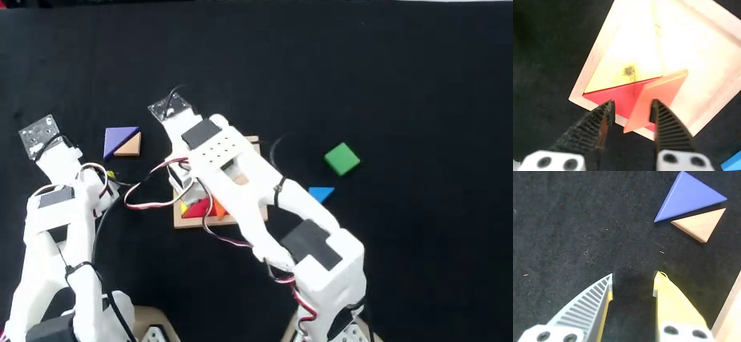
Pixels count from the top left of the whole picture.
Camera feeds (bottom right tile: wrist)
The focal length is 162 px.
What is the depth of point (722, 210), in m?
0.139
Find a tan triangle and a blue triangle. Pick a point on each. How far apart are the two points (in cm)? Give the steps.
Tan triangle: pixel (700, 224), depth ≈ 13.9 cm
Blue triangle: pixel (689, 195), depth ≈ 13.8 cm
Gap across the image ≈ 2.6 cm
Depth gap = 13.9 - 13.8 = 0.1 cm
Straight-line distance = √(gap across the image² + depth gap²) = √(2.6² + 0.1²) = 2.6 cm
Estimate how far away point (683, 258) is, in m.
0.146
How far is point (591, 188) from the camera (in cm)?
13.6
